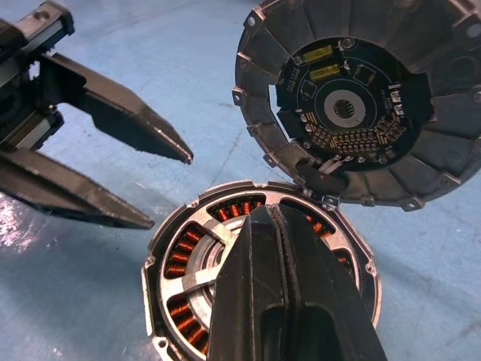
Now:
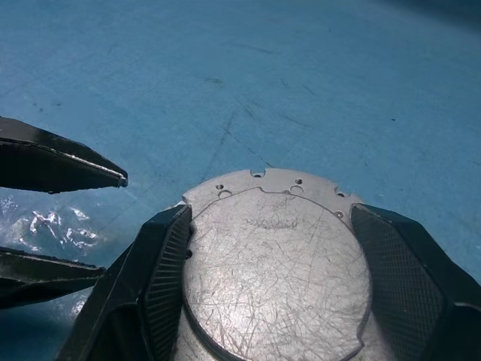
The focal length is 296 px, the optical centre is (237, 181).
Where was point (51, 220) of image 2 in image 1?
hidden
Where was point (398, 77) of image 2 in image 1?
hidden
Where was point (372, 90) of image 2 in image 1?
hidden
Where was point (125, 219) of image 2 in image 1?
[151, 212]
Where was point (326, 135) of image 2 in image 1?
hidden
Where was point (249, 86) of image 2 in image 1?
hidden
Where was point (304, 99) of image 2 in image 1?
hidden
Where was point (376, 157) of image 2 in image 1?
hidden
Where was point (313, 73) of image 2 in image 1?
hidden
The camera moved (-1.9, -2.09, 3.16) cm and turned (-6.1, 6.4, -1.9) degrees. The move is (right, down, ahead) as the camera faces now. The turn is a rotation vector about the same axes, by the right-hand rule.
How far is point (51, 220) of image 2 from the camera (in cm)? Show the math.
Match in image 1: hidden, so can't triangulate
Estimated depth: about 14.0 cm
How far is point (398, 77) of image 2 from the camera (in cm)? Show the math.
Match in image 1: hidden, so can't triangulate
Estimated depth: about 24.7 cm
